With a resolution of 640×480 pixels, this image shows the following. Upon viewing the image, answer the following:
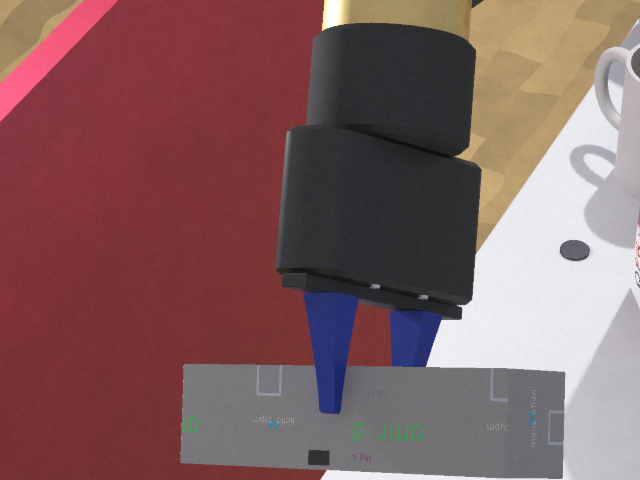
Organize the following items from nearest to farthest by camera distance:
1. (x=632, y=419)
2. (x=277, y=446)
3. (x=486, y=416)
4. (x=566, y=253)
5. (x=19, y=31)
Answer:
(x=486, y=416), (x=277, y=446), (x=632, y=419), (x=566, y=253), (x=19, y=31)

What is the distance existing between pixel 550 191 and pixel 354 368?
0.757 metres

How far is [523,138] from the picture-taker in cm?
329.9

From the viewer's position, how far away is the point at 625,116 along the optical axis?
1777mm

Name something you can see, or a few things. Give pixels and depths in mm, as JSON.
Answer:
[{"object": "coin", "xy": [574, 250], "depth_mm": 1758}, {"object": "box", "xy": [377, 420], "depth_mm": 1064}]

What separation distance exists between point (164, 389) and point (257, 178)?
0.180m

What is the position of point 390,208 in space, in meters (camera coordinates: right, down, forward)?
(0.030, -0.013, 1.084)

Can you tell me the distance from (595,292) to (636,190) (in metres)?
0.107

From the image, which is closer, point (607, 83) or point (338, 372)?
point (338, 372)

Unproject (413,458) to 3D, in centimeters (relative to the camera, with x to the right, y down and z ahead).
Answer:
(3.9, 9.1, 105.1)

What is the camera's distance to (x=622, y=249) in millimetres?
1763

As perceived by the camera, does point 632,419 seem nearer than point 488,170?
Yes

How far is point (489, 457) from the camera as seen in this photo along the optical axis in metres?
1.026

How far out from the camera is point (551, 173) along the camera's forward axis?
1.826m

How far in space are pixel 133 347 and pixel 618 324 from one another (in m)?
0.361

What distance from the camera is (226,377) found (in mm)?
1121

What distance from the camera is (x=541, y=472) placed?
1.040 meters

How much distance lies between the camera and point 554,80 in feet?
11.141
